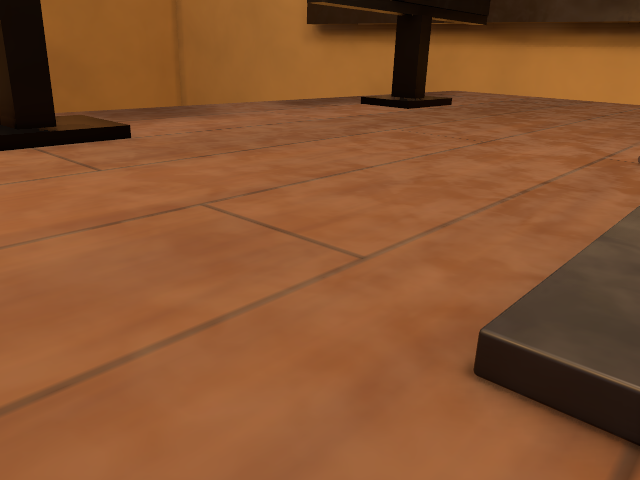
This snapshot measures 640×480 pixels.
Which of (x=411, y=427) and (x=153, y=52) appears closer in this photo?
(x=411, y=427)

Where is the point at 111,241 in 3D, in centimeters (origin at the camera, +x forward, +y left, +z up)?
(28.9, 11.3, -0.1)

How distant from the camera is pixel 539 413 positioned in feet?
0.53

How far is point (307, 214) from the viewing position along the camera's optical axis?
34.9 centimetres

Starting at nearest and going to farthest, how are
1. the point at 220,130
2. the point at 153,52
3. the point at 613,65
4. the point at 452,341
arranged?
the point at 452,341, the point at 220,130, the point at 613,65, the point at 153,52

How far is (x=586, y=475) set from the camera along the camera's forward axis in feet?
0.45

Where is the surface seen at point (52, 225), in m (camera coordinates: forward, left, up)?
(0.311, 0.157, 0.008)

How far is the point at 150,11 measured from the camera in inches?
106.57

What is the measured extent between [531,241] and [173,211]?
22.3cm

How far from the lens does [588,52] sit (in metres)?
1.58

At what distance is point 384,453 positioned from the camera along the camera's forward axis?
0.14 meters

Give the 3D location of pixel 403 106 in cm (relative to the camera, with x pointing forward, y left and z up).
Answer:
(107.5, -16.9, 27.0)

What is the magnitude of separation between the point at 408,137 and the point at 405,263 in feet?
1.49

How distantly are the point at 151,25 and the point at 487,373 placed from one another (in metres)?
2.95

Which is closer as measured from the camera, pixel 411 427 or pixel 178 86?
pixel 411 427

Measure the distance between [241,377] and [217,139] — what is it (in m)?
0.49

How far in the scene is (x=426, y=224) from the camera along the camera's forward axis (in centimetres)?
33.8

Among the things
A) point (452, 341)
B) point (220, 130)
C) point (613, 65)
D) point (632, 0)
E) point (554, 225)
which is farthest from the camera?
point (613, 65)

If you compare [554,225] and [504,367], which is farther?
[554,225]

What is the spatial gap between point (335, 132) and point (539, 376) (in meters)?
0.59

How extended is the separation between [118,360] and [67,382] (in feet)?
0.06

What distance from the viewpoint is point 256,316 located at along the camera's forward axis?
21.3cm

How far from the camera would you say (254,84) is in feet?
8.36
